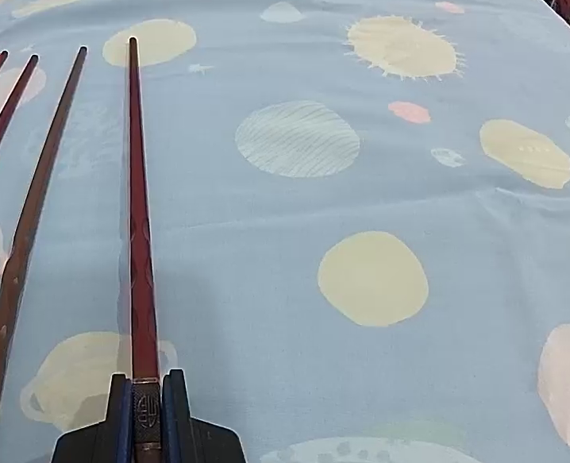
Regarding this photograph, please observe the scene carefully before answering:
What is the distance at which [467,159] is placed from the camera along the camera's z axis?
194 mm

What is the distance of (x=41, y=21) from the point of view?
0.270 meters

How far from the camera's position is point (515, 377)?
0.133 meters

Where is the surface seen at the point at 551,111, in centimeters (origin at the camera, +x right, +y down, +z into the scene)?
(14.4, -6.3, 22.7)

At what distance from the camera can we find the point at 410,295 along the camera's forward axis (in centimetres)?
15.0

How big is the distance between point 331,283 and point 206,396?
0.051 m

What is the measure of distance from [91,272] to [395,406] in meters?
0.102

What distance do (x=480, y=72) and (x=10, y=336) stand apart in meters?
0.251

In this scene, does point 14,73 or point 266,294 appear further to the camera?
point 14,73

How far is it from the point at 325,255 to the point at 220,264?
3.4cm

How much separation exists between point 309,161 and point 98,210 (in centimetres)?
8.0

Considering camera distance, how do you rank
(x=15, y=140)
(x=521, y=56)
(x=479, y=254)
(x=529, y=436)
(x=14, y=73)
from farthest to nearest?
(x=521, y=56) → (x=14, y=73) → (x=15, y=140) → (x=479, y=254) → (x=529, y=436)

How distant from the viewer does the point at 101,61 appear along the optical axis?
23.5cm

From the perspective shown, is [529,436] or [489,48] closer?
[529,436]

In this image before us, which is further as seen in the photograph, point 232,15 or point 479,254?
point 232,15

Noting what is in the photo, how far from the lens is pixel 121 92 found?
8.50 inches

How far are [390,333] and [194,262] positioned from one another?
2.55 inches

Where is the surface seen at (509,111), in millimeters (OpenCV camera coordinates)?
(114, -59, 222)

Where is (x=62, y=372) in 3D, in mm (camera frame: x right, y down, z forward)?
(-62, 40, 125)

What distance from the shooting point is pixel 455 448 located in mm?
119

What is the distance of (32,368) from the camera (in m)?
0.125

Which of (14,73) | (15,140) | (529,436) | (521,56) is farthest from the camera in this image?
(521,56)

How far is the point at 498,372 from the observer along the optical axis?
134mm
